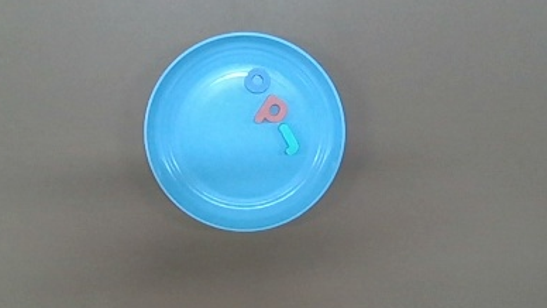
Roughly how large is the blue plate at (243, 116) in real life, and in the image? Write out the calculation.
Physical span ≈ 19.7 cm
Edge pixels: (144, 132), (344, 132)
Apparent span = 344 - 144 = 200 px
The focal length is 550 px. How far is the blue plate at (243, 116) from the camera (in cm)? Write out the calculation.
Depth = focal length * physical span / apparent span = 550 * 19.7 / 200 = 54.2 cm
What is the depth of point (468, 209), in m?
0.581
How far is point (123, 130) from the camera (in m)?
0.561
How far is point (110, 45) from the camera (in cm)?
54.2
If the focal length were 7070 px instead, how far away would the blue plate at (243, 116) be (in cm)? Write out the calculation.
Depth = focal length * physical span / apparent span = 7070 * 19.7 / 200 = 696.4 cm
